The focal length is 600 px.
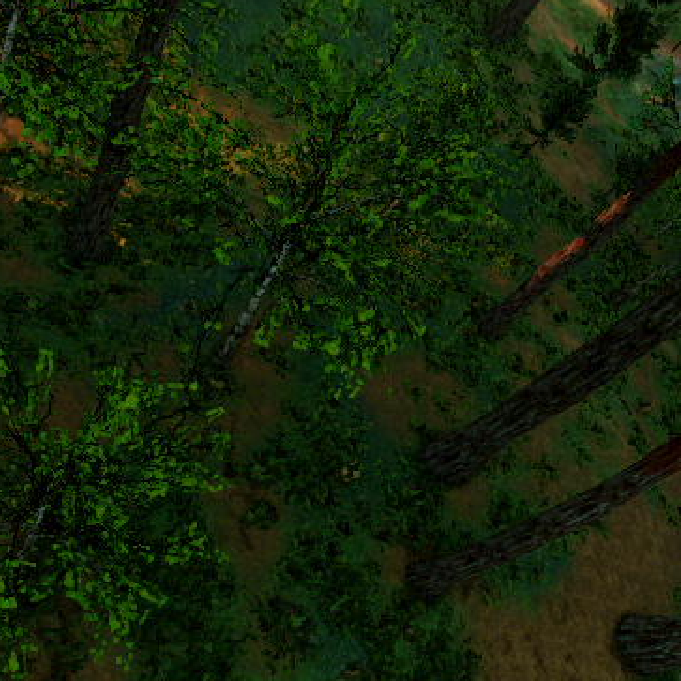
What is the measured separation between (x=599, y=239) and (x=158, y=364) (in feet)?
38.2

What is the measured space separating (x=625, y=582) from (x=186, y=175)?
1521cm

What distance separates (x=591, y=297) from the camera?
23.4 m

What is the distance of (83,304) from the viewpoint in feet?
45.7

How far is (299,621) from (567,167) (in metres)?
25.4

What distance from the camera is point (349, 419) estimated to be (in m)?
15.1

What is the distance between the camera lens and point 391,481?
46.8 ft

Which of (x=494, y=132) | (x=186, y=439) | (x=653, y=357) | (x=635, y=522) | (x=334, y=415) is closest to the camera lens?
(x=186, y=439)

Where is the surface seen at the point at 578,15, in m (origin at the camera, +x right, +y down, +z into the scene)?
(13.90, -18.41, 39.71)

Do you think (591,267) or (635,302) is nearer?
(591,267)

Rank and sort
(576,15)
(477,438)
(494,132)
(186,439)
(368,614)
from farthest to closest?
(576,15) → (494,132) → (477,438) → (186,439) → (368,614)

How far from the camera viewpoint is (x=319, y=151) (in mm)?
11294

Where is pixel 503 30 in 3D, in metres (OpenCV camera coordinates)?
(7.42, -13.73, 30.80)

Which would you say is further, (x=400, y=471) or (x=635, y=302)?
(x=635, y=302)

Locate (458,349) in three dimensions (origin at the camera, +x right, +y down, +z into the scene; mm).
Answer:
(3478, 439, 18106)

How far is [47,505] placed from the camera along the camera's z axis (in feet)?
22.9

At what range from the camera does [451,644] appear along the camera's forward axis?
1267 centimetres

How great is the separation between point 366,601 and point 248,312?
266 inches

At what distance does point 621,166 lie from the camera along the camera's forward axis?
1149 inches

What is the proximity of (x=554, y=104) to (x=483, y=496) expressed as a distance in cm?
1601

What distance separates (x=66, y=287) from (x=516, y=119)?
70.3 ft

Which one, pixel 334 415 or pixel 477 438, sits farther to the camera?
pixel 334 415

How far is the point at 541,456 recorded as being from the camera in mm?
16908
